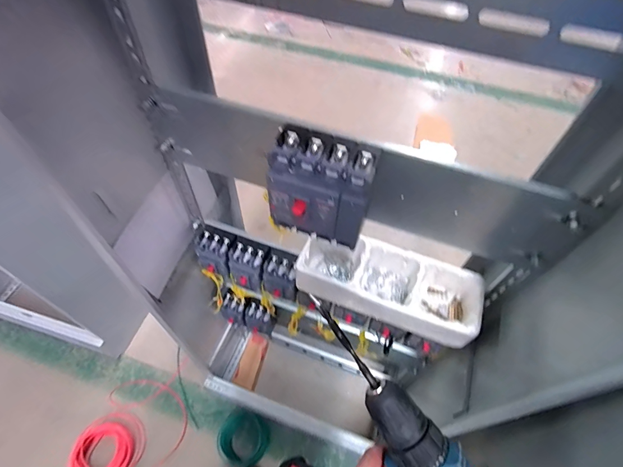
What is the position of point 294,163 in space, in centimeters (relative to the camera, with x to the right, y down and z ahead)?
(-2.3, -9.4, 47.3)

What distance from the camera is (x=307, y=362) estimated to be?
1445mm

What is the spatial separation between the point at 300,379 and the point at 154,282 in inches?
34.36

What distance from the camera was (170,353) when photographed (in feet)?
5.483

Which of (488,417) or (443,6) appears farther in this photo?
(488,417)

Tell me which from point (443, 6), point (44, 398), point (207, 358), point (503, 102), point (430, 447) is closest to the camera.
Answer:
point (430, 447)

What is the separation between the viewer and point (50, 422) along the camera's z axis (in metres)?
1.409

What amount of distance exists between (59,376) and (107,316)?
1.096 feet

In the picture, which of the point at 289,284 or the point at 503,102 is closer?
the point at 289,284

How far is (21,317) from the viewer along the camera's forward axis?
1417mm

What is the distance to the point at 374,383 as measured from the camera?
0.307 m

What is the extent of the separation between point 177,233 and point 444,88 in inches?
96.81

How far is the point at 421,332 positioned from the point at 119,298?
1.257 meters

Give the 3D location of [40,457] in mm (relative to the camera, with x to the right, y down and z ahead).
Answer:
(-1022, 844, 1341)

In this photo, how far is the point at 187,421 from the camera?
1371 mm

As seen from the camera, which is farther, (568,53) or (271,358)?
(271,358)

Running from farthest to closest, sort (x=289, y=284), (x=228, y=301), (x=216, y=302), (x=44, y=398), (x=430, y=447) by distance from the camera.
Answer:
(x=44, y=398) → (x=228, y=301) → (x=216, y=302) → (x=289, y=284) → (x=430, y=447)

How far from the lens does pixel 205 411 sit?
1386 mm

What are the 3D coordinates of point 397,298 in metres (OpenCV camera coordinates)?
(0.172, 0.129, 0.709)

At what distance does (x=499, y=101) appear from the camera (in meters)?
2.414

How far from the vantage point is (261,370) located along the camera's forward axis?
1498 mm

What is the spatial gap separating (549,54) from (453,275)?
0.428 m

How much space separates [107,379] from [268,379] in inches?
25.94
